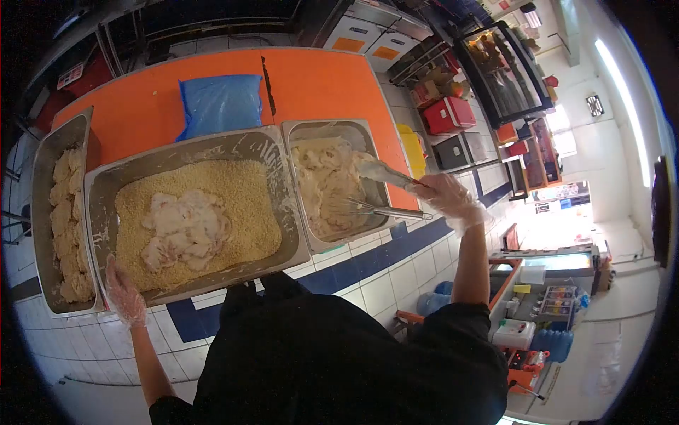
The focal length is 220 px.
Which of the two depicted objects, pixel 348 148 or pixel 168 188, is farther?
pixel 348 148

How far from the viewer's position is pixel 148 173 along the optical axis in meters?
0.373

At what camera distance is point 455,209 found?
0.329 metres

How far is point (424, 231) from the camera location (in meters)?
1.820

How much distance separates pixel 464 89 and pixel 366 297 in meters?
2.049

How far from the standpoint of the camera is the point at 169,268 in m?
0.386

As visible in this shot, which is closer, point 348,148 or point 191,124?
point 191,124

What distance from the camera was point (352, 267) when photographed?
1.497 m

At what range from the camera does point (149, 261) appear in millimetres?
350

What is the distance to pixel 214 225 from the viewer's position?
462mm

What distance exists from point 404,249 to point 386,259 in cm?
19.8

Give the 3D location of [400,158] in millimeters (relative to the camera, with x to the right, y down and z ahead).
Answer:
(254, -204, 793)

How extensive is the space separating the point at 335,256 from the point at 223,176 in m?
1.047

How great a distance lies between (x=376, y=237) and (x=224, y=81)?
1.388 meters

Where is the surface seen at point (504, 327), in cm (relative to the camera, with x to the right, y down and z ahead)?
(122.5, 83.0, 103.4)

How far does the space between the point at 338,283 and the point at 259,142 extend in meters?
1.156

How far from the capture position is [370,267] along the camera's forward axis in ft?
5.064

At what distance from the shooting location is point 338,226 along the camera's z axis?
0.603 m

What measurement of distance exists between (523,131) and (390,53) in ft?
4.075

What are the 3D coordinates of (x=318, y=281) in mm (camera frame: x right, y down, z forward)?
(-102, 448, 1362)
